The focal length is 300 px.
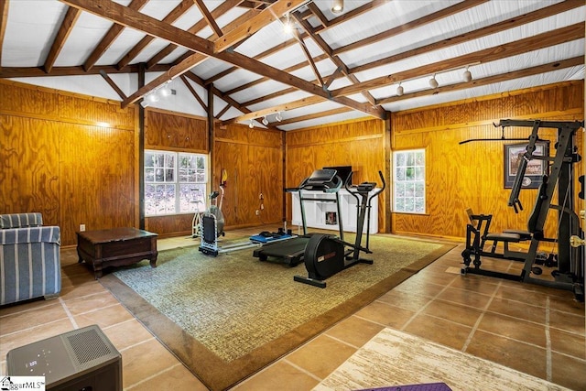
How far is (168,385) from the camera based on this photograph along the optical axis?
1.84 metres

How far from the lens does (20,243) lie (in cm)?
304

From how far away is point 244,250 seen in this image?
18.4 ft

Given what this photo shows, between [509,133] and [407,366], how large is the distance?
5.94m

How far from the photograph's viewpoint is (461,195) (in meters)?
6.54

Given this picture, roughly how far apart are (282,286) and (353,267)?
1.26 meters

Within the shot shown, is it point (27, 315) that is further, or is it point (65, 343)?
point (27, 315)

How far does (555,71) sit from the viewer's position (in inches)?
202

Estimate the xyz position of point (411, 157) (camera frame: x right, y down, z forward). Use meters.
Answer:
(2.95, -0.93, 7.36)

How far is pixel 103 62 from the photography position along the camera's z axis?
600cm

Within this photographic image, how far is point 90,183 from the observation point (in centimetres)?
612

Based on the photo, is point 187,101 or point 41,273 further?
point 187,101

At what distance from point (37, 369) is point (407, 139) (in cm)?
759

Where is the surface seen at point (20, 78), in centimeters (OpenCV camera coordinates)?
(-487, -209, 529)

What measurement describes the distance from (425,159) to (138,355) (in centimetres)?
683

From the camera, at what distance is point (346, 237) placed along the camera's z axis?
704 cm

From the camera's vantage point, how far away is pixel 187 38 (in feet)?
12.7

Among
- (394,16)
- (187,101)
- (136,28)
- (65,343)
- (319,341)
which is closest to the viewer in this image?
(65,343)

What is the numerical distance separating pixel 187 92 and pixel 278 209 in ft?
14.4

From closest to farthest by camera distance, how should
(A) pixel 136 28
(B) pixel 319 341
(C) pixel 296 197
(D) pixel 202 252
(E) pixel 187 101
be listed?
(B) pixel 319 341
(A) pixel 136 28
(D) pixel 202 252
(E) pixel 187 101
(C) pixel 296 197

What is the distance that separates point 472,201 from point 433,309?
440 cm

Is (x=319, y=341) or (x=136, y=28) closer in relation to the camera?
(x=319, y=341)

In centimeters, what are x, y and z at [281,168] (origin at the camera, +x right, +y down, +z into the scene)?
(-38, -89, 988)
